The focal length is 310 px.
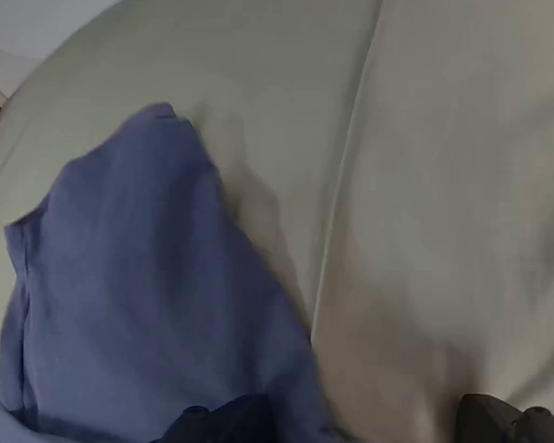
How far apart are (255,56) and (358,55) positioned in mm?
64

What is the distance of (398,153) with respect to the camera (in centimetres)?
11.0

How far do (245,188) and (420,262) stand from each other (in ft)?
0.243

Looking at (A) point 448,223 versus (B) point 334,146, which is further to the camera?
(B) point 334,146

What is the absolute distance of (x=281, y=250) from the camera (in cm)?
10.8

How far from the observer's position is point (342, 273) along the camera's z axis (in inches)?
3.76

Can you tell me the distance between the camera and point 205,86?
0.578 ft

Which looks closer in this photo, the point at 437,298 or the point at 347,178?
the point at 437,298

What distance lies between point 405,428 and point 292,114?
131 mm

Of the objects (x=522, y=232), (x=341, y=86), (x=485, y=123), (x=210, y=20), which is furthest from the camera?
(x=210, y=20)

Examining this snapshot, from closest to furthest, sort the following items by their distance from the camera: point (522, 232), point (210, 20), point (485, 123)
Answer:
point (522, 232)
point (485, 123)
point (210, 20)

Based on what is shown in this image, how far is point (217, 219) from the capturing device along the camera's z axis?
120mm

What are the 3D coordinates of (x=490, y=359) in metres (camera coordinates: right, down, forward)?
(0.061, 0.039, 0.067)

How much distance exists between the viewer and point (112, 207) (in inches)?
5.39

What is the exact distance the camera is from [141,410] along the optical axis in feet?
0.332

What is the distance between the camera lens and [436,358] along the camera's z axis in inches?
2.89

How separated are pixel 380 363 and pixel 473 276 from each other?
0.040m

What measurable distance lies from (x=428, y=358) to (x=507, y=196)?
6.5cm

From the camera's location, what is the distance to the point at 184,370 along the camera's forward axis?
0.101 m

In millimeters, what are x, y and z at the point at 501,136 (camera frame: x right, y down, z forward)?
(87, -39, 99)

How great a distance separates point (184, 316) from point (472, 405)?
3.95 inches

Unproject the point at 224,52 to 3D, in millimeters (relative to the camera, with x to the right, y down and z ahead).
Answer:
(-41, -113, 191)

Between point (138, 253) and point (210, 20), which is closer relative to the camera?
point (138, 253)
